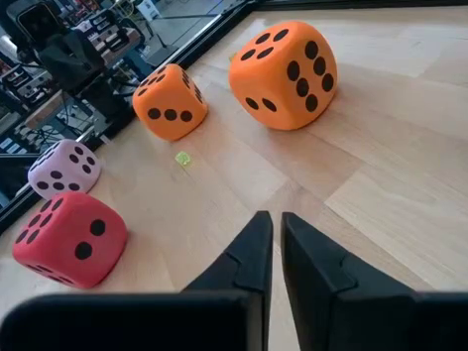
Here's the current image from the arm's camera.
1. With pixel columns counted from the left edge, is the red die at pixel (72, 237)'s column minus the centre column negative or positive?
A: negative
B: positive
A
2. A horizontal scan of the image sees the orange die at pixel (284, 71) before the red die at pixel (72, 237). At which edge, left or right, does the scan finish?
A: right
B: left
B
